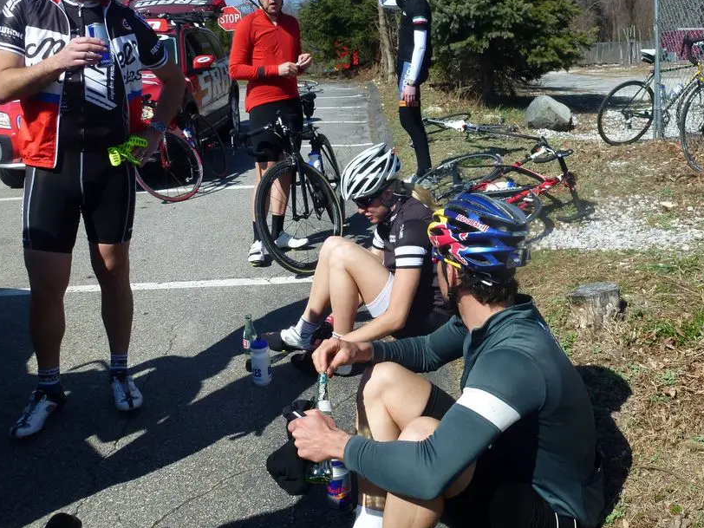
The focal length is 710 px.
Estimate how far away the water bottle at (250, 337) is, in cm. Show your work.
Opposite edges: (251, 315), (246, 353)
Real size: about 21.3 cm
Size in the image = sqrt((251 - 246)^2 + (353 - 315)^2) = 38 px
Depth = focal length * real size / size in the image = 710 * 21.3 / 38 = 398.0 cm
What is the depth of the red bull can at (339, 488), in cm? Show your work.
Opposite edges: (339, 461), (339, 510)
Real size: about 18.2 cm
Size in the image = 510 - 461 = 49 px
Depth = focal length * real size / size in the image = 710 * 18.2 / 49 = 263.7 cm
